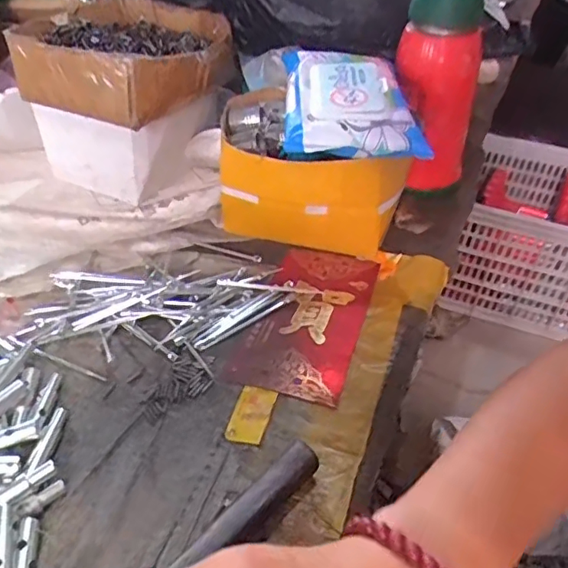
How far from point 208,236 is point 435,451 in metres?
0.65

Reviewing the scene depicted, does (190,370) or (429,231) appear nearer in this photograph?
(190,370)

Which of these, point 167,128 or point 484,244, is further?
point 484,244

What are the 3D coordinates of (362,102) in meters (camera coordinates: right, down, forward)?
(0.063, -0.146, 0.449)

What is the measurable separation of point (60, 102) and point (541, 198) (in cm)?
151.8

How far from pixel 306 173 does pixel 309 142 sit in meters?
0.04

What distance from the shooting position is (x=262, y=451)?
356 mm

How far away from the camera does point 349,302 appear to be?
45.9cm

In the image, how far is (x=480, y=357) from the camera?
121.2cm

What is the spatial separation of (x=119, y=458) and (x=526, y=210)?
140.6 cm

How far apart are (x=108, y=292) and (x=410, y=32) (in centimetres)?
34.6

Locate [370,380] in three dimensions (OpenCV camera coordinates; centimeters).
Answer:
(6.2, 7.0, 40.2)

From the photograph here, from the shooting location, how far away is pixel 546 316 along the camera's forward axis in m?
1.31

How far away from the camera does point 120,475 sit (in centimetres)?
34.0

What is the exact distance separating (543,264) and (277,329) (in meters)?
1.01

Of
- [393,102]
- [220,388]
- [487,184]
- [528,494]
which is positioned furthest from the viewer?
[487,184]

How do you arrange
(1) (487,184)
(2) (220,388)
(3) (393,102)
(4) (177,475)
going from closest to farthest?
(4) (177,475) → (2) (220,388) → (3) (393,102) → (1) (487,184)

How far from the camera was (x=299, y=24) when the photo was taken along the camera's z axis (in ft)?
1.82

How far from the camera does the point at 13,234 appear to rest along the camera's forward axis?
52.2 cm

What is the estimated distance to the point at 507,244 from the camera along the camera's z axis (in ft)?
4.04

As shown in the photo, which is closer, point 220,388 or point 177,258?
point 220,388

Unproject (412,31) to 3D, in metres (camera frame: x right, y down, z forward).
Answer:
(0.114, -0.223, 0.490)

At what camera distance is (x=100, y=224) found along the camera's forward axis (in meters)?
0.53
